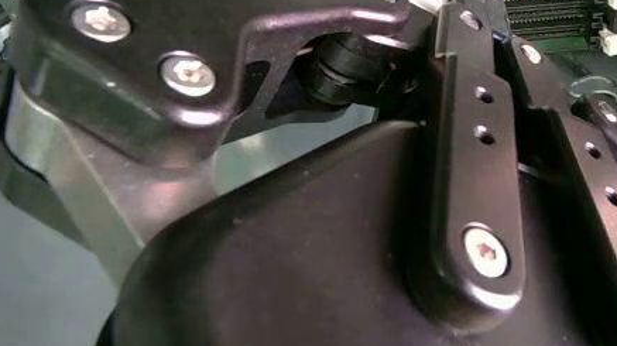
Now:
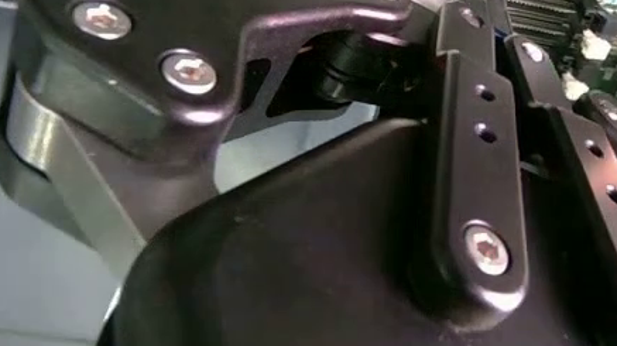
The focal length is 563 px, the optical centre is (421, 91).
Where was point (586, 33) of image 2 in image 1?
out of view
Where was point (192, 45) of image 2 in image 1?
on the gripper
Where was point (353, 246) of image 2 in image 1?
on the gripper
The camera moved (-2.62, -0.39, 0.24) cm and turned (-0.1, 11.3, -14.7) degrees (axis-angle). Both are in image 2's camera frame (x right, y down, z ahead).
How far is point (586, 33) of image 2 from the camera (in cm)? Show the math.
Match in image 1: out of view, so can't triangulate
Estimated depth ≈ 20.1 cm
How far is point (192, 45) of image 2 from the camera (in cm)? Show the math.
Match in image 1: it moves with the camera, so can't triangulate
Estimated depth ≈ 7.8 cm
